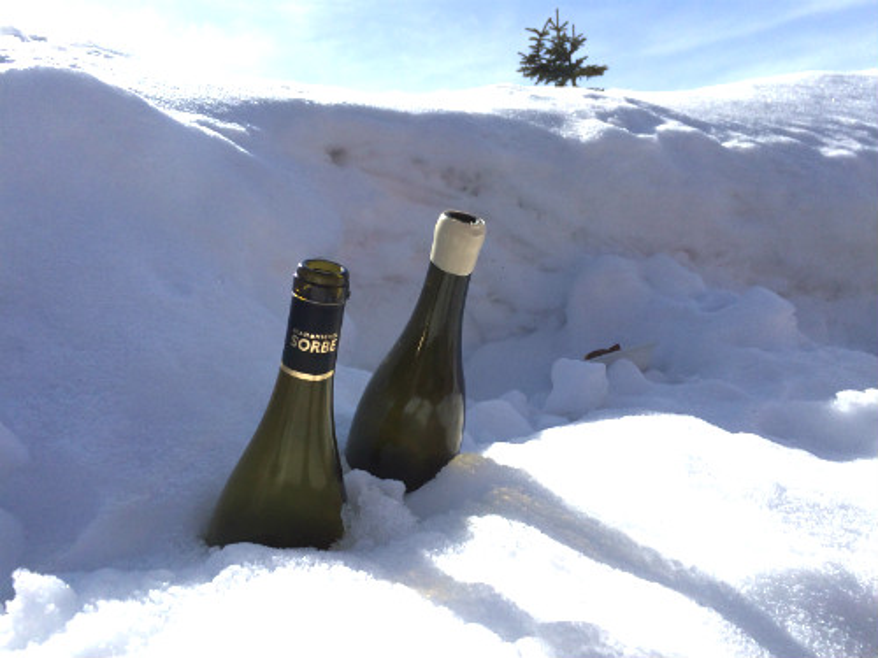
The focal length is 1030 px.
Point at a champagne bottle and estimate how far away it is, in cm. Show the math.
Pixel: (295, 432)
Endpoints: (271, 544), (327, 260)
Span in pixels = sqrt((327 - 271)^2 + (544 - 260)^2) = 289 px
True span ≈ 17.1 cm
Depth = focal length * true span / span in pixels = 1030 * 17.1 / 289 = 60.9 cm
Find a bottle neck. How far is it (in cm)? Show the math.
Pixel: (311, 339)
Endpoints: (306, 379), (318, 302)
Span in pixels = sqrt((318 - 306)^2 + (379 - 302)^2) = 78 px
True span ≈ 4.3 cm
Depth = focal length * true span / span in pixels = 1030 * 4.3 / 78 = 56.8 cm
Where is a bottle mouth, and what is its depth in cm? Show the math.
Pixel: (322, 281)
Endpoints: (295, 274), (348, 286)
Span in pixels = sqrt((348 - 295)^2 + (286 - 274)^2) = 54 px
True span ≈ 2.9 cm
Depth = focal length * true span / span in pixels = 1030 * 2.9 / 54 = 55.3 cm
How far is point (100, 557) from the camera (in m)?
0.60
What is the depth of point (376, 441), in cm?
70.3
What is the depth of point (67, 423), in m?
0.68
